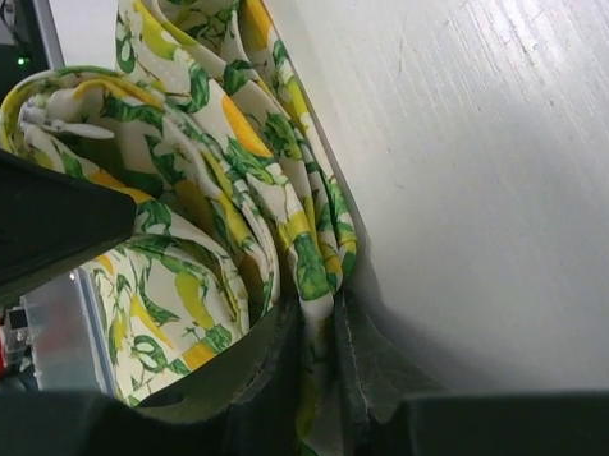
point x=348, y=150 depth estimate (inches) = 5.3
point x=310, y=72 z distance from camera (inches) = 5.6
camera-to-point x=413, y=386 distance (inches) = 3.1
